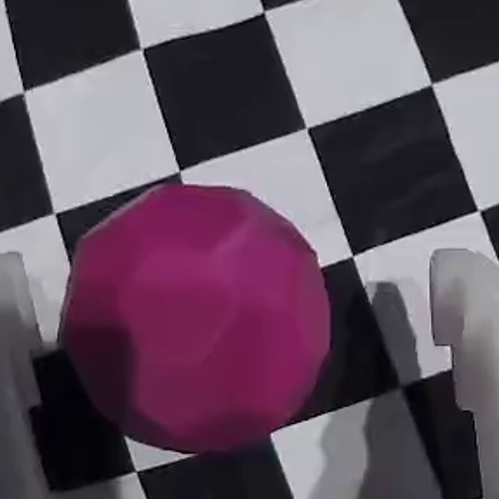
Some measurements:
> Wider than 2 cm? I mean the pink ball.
yes
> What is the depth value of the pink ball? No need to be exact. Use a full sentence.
The camera's distance to the pink ball comes out to 10 cm.
